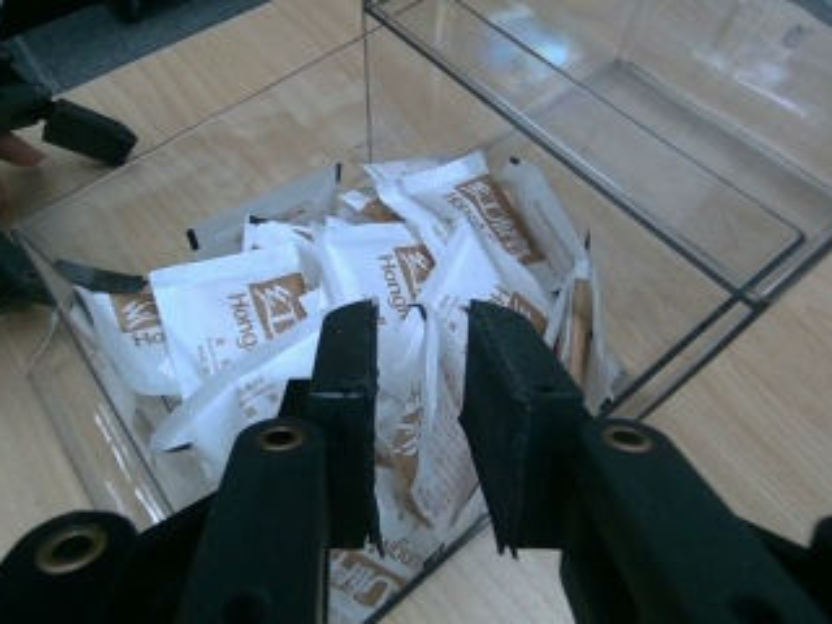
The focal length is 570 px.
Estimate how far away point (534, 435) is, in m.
0.075
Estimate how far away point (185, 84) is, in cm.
34.0
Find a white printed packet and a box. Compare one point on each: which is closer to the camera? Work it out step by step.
White printed packet: at (230, 295), depth ~ 18.8 cm
Box: at (716, 123), depth ~ 31.0 cm
Depths: 18.8 < 31.0
Answer: white printed packet
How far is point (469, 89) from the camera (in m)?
0.170
